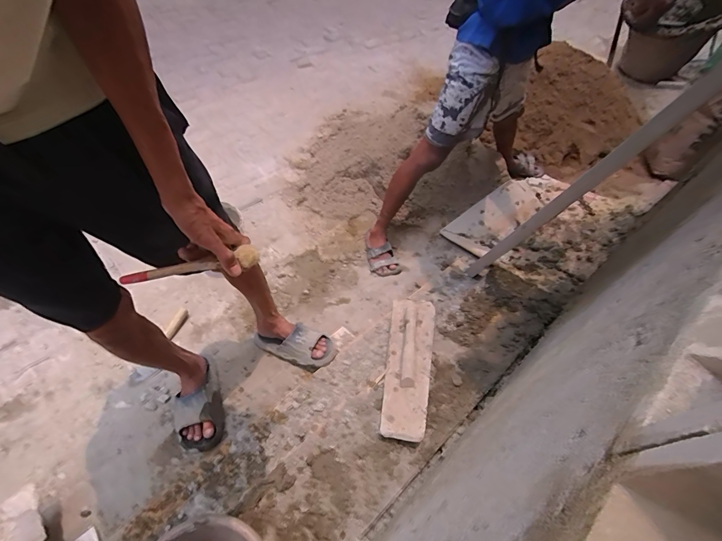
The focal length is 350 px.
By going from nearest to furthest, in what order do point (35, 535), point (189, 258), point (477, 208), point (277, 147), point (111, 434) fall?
point (189, 258) < point (35, 535) < point (111, 434) < point (477, 208) < point (277, 147)

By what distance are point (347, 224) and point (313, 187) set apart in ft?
0.866

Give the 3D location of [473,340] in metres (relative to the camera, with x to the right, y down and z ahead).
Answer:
(0.363, 0.228, 1.130)

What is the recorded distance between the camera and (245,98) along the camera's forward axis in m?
2.195

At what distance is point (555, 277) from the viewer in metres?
1.302

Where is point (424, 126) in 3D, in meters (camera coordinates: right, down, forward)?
(0.279, -0.631, 1.528)

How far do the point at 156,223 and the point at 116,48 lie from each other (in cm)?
26.6

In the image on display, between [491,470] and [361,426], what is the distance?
57.6cm

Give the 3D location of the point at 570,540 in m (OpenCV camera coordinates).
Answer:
(0.112, 0.144, 0.186)

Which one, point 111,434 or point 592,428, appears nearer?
point 592,428

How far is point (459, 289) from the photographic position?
1.279m

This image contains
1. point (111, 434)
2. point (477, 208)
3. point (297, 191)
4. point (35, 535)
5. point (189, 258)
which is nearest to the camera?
point (189, 258)

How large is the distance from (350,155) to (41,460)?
1.524m

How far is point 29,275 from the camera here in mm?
507

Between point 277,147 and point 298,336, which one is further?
point 277,147

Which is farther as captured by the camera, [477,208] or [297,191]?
[297,191]

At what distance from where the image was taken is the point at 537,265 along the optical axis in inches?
53.42

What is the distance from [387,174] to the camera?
61.58 inches

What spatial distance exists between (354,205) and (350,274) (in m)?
0.350

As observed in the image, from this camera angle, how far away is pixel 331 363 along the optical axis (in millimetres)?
1111

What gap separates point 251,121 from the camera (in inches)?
80.57

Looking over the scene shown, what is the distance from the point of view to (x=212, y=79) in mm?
2233

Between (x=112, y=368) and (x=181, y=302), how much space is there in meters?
0.294
